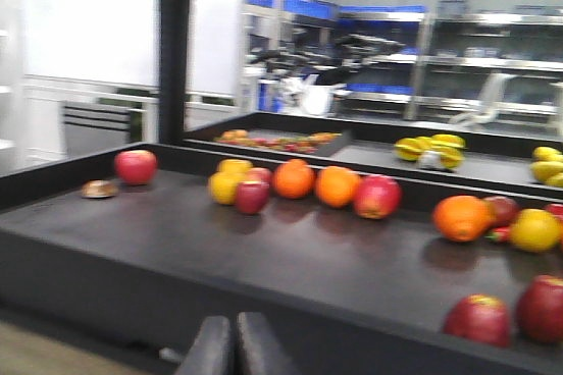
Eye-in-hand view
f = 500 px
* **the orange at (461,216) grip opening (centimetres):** 9.4
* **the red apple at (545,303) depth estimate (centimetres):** 63.4
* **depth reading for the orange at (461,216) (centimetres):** 96.4
